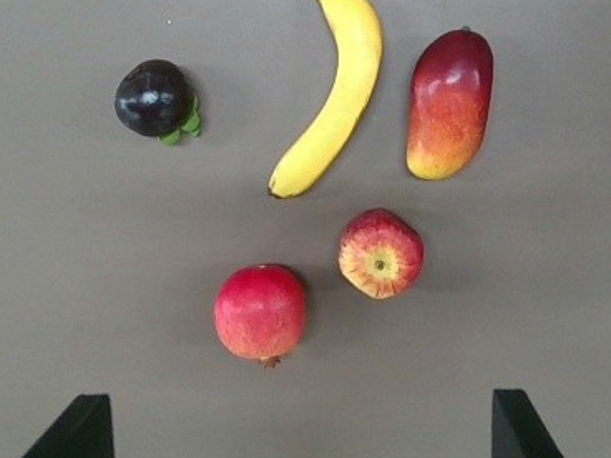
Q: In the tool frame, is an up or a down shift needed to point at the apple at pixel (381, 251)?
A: down
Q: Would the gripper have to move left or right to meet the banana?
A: right
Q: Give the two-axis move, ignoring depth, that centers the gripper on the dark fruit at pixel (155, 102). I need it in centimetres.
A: 14.0 cm left / 8.0 cm up
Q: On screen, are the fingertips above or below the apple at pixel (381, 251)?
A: below
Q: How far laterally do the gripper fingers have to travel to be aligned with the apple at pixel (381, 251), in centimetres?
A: 3.6 cm right
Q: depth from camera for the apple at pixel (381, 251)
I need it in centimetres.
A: 50.9 cm
